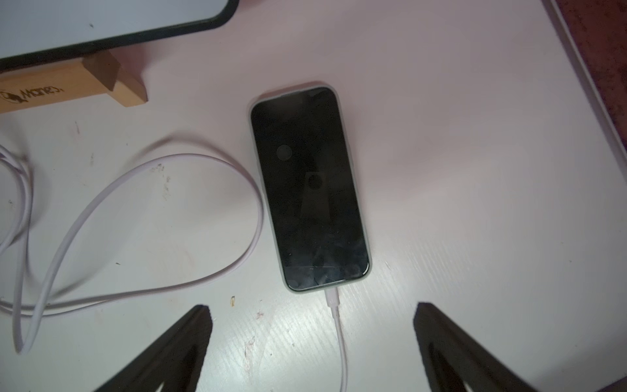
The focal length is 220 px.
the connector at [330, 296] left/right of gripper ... right
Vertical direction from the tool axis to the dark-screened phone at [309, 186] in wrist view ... up
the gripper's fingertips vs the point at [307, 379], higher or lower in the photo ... higher
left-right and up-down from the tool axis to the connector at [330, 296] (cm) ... right: 1.7; down: 7.0
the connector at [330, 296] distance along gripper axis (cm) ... 6.9
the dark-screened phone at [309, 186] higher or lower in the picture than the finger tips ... higher
